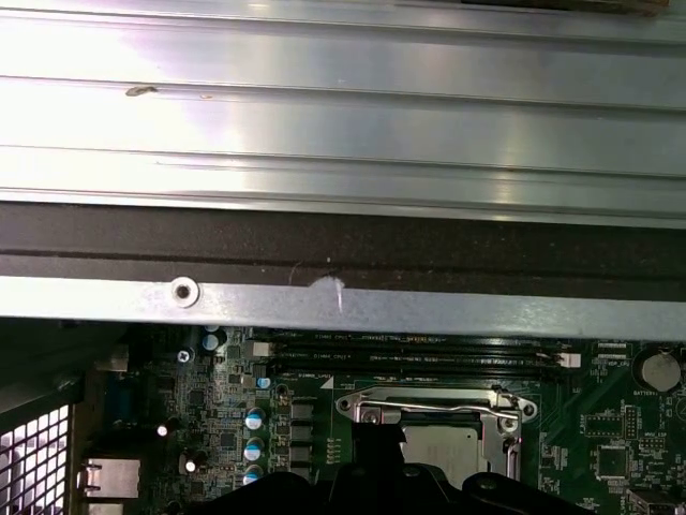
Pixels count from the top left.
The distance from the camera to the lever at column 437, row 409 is 212 mm.
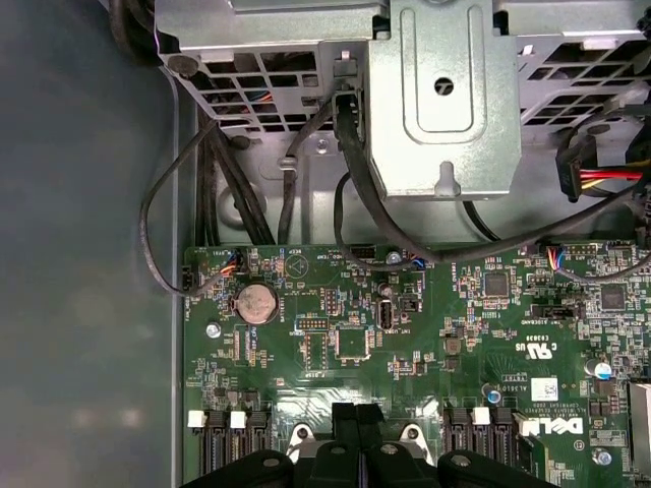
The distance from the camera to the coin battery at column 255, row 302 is 204 mm.
